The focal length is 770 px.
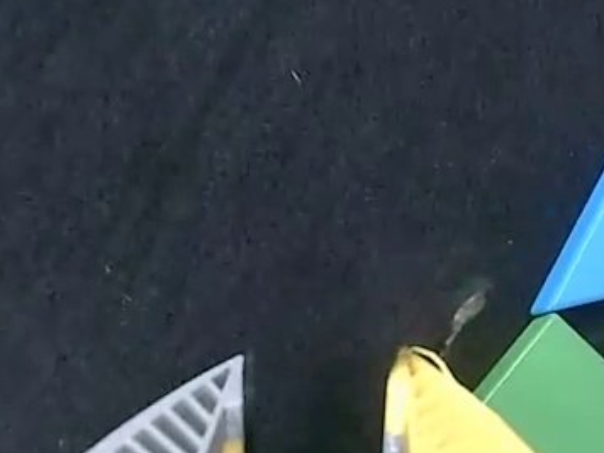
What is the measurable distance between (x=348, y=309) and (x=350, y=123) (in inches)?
1.56

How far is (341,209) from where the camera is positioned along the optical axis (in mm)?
159

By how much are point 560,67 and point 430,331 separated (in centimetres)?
6.7

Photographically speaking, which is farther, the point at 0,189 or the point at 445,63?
the point at 445,63

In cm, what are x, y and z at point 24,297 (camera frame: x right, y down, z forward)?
(-5.3, 1.4, 14.6)

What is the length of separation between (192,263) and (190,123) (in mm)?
29

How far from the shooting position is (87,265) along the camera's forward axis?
5.87 inches

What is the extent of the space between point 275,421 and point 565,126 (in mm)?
90

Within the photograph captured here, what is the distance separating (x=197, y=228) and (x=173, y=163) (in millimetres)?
14

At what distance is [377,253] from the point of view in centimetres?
15.9

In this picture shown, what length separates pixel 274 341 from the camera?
5.96 inches

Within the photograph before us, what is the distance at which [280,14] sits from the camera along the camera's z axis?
0.547 ft

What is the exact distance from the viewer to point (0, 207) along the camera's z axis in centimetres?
14.9

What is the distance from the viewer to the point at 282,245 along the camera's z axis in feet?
0.512

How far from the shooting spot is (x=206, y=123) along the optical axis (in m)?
0.159

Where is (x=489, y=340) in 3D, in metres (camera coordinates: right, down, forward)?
(0.038, 0.023, 0.158)

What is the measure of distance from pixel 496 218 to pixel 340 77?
45 millimetres

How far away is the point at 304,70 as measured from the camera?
0.165 metres

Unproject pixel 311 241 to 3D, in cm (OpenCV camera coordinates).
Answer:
(0.2, 0.3, 15.7)
